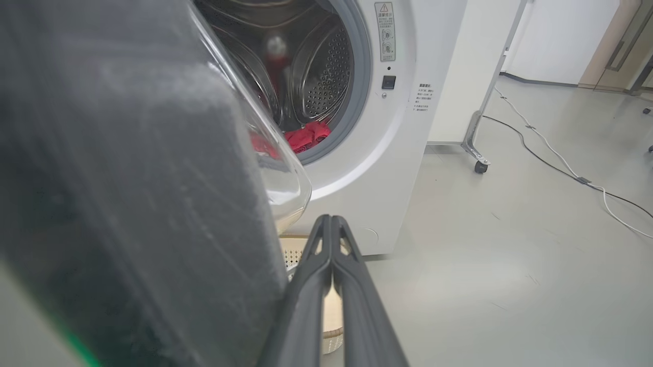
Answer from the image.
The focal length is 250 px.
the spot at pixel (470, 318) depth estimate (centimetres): 53.8
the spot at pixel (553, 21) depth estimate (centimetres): 208.7
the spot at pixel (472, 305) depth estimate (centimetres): 56.1
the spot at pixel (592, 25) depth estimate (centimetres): 212.6
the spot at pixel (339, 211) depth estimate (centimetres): 51.2
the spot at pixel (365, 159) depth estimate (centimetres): 46.3
